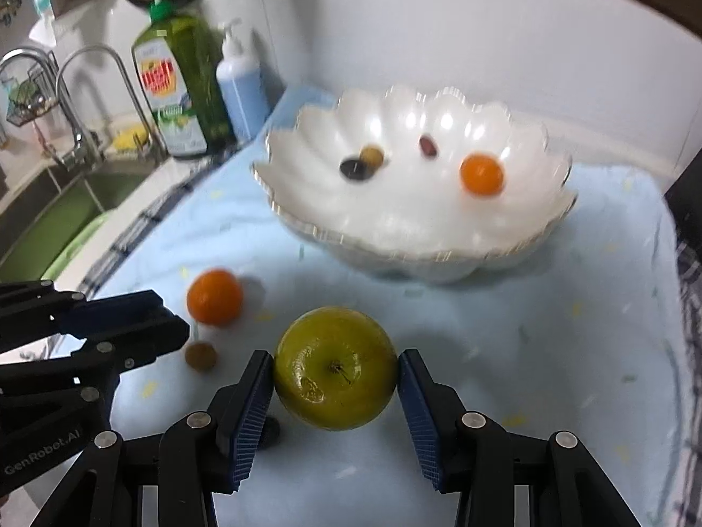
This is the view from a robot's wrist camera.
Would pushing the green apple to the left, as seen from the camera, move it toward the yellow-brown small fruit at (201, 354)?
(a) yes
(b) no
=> (a)
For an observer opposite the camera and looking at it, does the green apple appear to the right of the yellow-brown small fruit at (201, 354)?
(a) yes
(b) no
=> (b)
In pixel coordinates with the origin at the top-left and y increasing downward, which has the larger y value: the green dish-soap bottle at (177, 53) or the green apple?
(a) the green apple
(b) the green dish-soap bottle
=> (a)
